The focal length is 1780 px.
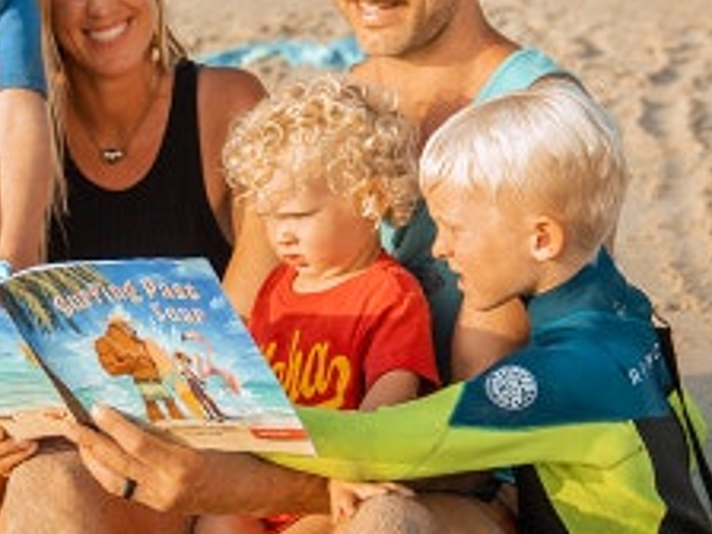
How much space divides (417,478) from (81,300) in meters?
0.58

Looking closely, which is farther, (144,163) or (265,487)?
(144,163)

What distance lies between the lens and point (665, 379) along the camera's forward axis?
2713 mm

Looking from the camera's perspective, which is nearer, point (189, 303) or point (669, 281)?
point (189, 303)

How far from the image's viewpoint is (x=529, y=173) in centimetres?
255

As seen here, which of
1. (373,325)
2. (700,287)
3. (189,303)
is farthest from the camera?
(700,287)

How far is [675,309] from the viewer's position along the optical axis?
5553mm

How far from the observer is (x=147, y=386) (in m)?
2.36

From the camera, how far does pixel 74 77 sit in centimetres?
334

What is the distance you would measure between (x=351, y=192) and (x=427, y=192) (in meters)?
0.16

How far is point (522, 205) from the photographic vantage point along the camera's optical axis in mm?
2578

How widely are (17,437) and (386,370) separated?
1.87 feet

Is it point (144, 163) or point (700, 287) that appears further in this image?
point (700, 287)

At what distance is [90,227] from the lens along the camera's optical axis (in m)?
3.35

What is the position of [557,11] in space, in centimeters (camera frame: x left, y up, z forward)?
(-122, 156, 1085)

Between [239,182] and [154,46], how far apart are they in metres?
0.57

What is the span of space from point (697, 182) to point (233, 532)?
4.57 m

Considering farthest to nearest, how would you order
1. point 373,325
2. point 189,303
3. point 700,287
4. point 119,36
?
point 700,287 → point 119,36 → point 373,325 → point 189,303

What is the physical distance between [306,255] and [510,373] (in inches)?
19.3

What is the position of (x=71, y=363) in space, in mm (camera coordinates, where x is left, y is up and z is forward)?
(381, -130, 2371)

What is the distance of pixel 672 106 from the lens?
326 inches

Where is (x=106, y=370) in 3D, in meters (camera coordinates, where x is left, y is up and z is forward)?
(0.33, -0.14, 2.37)

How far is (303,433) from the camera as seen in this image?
7.60 feet
